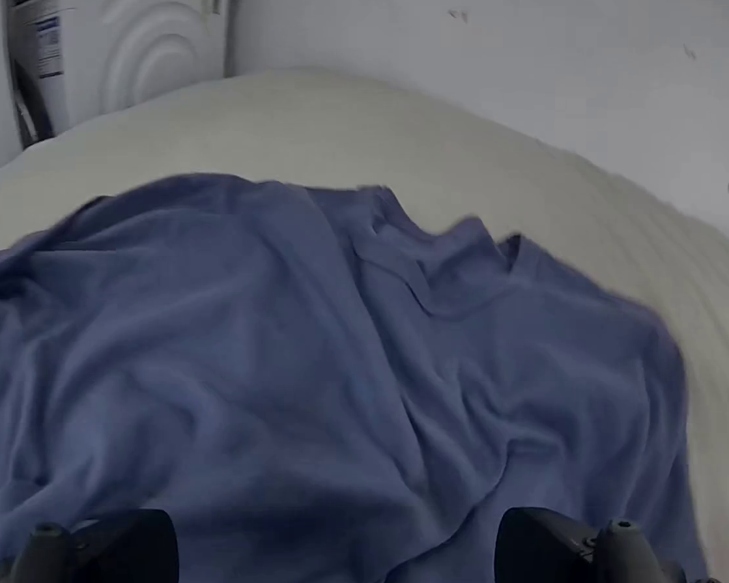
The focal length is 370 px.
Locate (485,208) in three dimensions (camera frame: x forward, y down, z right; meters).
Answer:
(0.484, -0.115, 0.163)

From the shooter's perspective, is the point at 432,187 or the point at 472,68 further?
the point at 472,68

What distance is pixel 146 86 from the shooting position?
67.0 cm

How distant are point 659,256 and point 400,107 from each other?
0.69m

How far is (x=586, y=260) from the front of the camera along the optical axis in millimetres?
448

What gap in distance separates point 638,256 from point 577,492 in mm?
546

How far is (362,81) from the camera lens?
100.0cm

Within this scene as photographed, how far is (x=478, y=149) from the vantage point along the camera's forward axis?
742 mm

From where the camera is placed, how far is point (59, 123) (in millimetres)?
509

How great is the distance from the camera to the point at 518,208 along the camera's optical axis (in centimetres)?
52.1

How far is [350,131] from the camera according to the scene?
620 mm

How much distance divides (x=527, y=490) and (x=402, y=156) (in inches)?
20.37

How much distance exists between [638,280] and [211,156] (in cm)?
62.6

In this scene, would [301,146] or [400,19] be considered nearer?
[301,146]

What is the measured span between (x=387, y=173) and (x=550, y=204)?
0.989ft

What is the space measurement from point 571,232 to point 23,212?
73.1 cm

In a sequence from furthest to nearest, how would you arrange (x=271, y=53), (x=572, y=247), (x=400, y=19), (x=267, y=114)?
(x=271, y=53) → (x=400, y=19) → (x=267, y=114) → (x=572, y=247)

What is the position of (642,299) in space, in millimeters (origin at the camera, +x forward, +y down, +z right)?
(416, -1, 379)

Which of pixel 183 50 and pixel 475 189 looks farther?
pixel 183 50

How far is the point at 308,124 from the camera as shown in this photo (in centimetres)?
61.5

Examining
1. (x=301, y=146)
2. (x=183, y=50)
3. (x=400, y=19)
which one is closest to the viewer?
(x=301, y=146)

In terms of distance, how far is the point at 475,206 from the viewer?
480mm

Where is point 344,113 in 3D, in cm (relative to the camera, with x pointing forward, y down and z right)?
(72.4, -37.4, -3.7)
